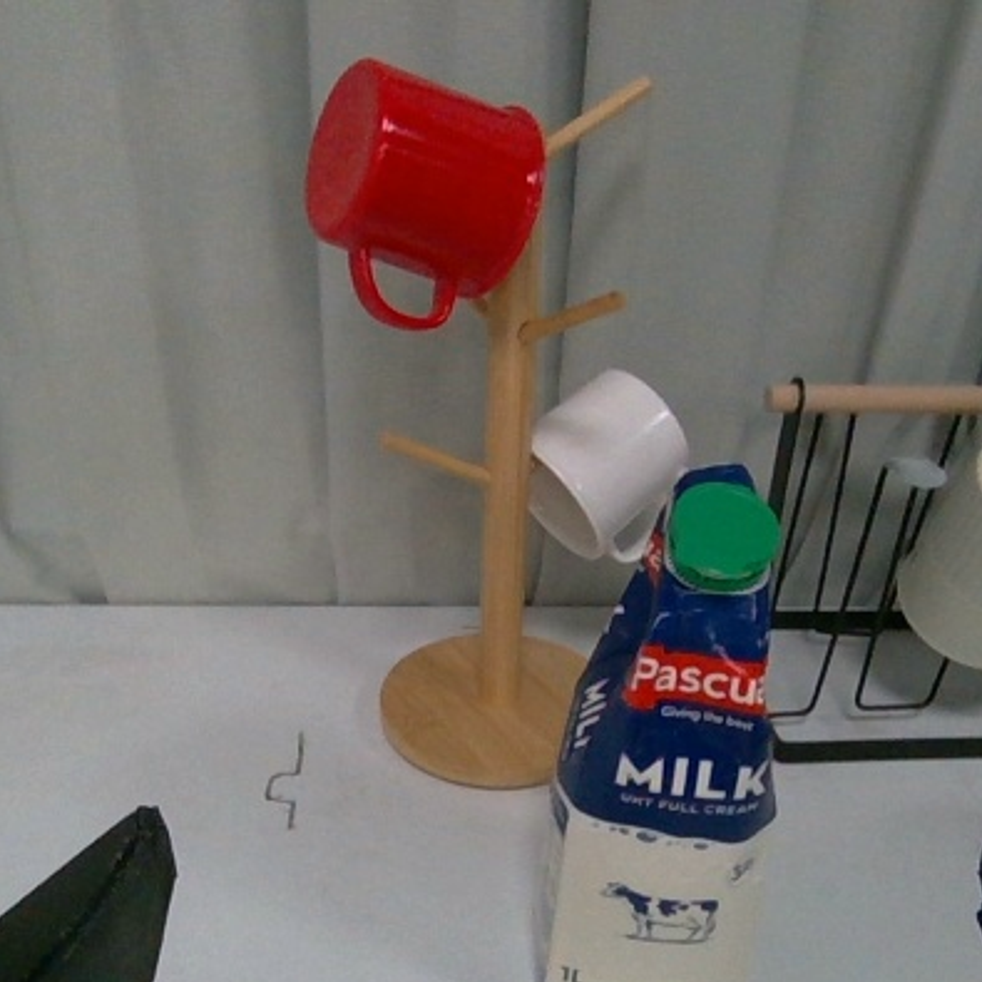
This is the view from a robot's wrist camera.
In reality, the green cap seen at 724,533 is 1.2 in wide.
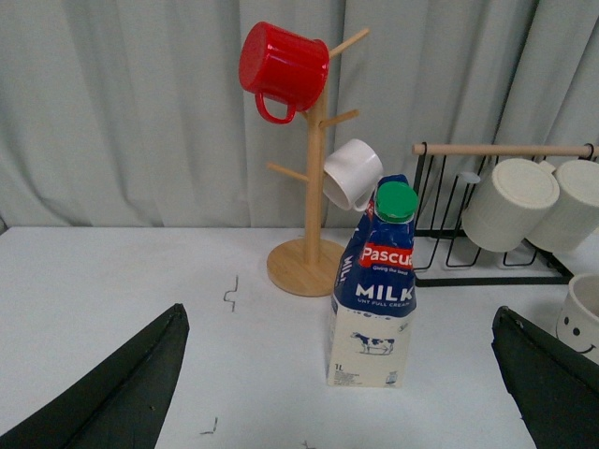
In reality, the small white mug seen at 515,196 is 3.0 in wide.
